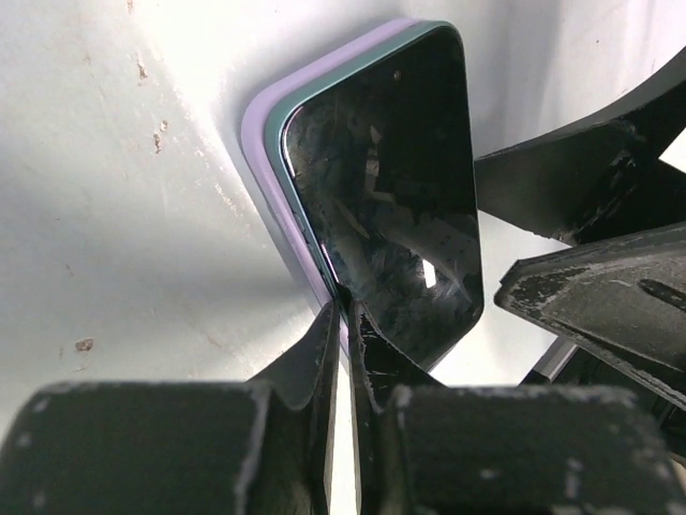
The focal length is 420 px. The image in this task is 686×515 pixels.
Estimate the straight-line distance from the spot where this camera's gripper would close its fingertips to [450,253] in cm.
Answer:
4.9

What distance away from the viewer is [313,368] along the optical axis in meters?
0.087

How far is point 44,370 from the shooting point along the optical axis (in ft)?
0.342

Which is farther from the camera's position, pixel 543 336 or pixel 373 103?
pixel 543 336

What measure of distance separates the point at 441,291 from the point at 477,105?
8.1 cm

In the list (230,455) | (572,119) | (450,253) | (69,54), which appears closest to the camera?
(230,455)

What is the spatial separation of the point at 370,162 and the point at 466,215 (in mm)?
54

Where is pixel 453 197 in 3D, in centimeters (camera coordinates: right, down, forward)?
(3.9, -2.3, 15.2)

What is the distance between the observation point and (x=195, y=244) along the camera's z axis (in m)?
0.118

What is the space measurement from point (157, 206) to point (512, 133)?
0.167 meters

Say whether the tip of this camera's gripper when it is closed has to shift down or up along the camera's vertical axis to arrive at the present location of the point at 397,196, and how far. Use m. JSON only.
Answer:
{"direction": "up", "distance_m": 0.038}

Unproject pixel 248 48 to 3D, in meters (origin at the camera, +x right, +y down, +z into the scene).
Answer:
(-0.026, -0.056, 0.109)

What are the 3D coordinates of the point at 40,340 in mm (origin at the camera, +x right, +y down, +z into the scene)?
(-75, 20, 101)

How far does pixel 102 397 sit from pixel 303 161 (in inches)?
3.42

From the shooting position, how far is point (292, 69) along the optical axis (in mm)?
119

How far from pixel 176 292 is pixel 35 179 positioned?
0.145ft

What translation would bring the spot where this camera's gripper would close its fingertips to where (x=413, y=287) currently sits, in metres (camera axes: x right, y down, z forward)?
(0.027, -0.008, 0.009)

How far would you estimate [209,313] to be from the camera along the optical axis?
12.9 centimetres

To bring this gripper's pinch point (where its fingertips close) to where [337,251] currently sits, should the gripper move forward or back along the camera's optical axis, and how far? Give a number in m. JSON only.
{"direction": "back", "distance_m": 0.018}

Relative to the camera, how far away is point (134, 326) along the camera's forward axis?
0.115 m

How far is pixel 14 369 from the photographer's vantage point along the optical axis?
0.328ft

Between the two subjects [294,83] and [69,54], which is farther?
[294,83]

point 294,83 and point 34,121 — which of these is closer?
point 34,121

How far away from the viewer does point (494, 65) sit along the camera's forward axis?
0.577 feet

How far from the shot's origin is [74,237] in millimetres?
99

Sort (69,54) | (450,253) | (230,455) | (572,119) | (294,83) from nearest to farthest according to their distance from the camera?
(230,455)
(69,54)
(294,83)
(450,253)
(572,119)

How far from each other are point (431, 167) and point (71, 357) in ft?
0.390
